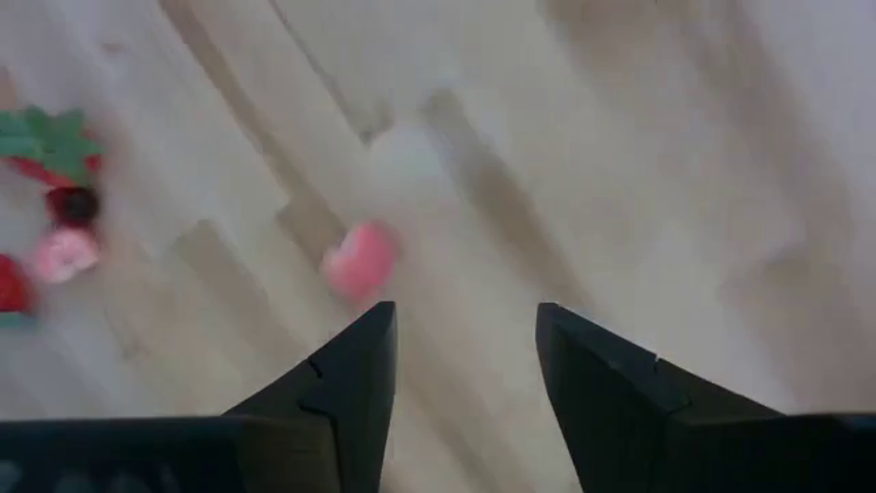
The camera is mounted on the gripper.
From the hand's current position, the dark red berry located at (74, 203) is to the left.
From the hand's current position, the strawberry located at (49, 148) is to the left.
From the hand's current position, the small pink wrinkled berry located at (69, 252) is to the left.
The axial distance from the jaws to the dark red berry located at (74, 203) is 0.114 m.
In gripper coordinates, the vertical delta from the gripper's pointing axis to the strawberry located at (49, 148) is 0.027 m up.
